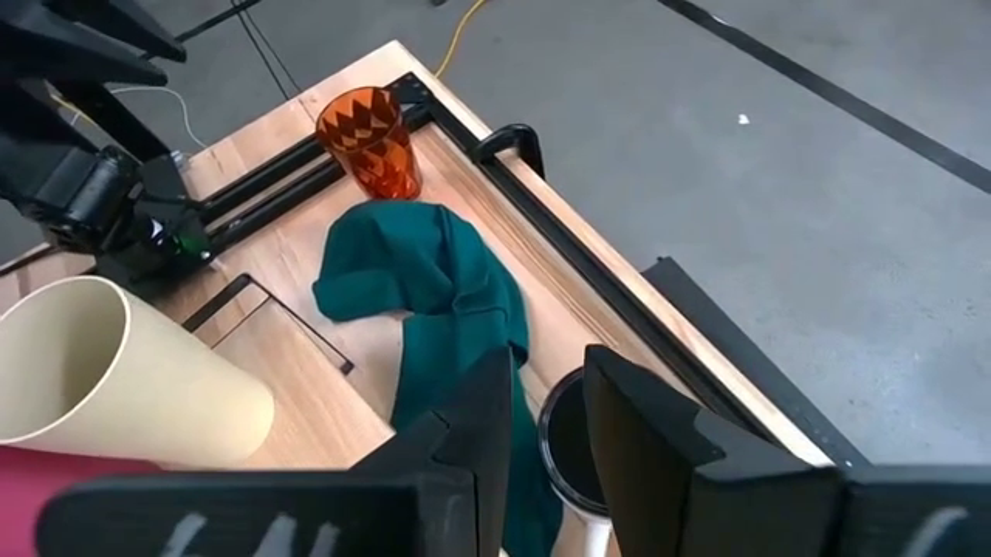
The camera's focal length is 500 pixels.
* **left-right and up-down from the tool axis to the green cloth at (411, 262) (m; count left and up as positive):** [0.104, -0.102]
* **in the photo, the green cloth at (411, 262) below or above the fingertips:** above
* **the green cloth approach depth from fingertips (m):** 0.372
